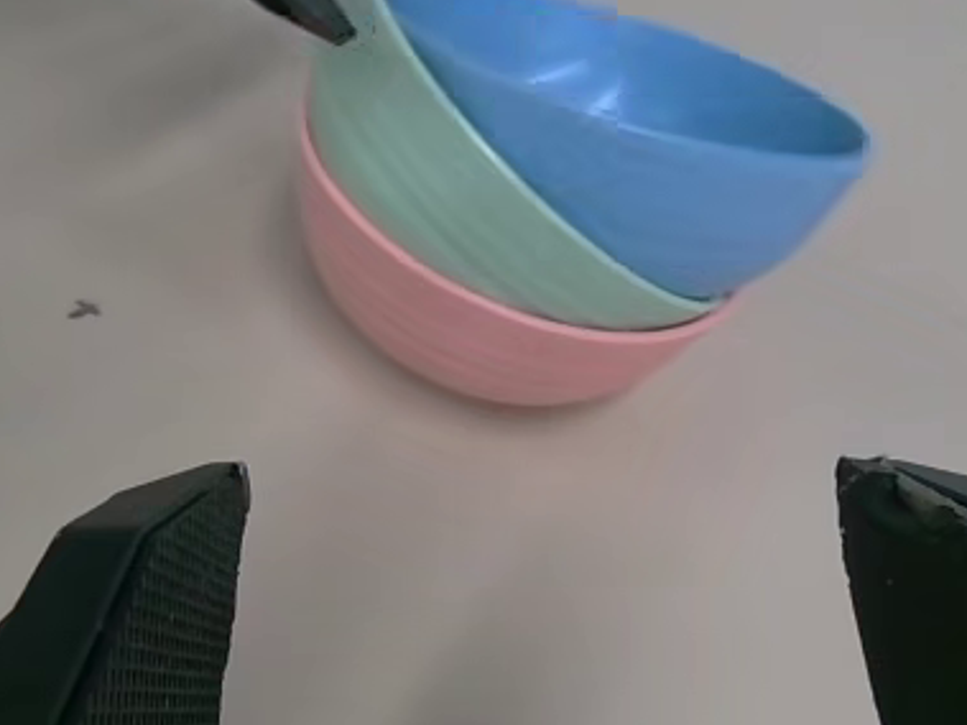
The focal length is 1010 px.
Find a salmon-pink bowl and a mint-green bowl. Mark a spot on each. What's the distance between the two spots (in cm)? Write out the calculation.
Salmon-pink bowl: at (473, 345), depth: about 24.8 cm
Mint-green bowl: at (394, 141), depth: about 22.8 cm
Difference in the image plane: about 4.9 cm
Depth difference = 24.8 - 22.8 = 2.0 cm
Straight-line distance = sqrt(difference in the image plane^2 + depth difference^2) = sqrt(4.9^2 + 2.0^2) = 5.3 cm
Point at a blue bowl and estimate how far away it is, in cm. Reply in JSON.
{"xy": [690, 159], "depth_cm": 21.4}
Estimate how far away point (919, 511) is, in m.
0.083
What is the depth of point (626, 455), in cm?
28.6
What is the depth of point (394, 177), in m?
0.232
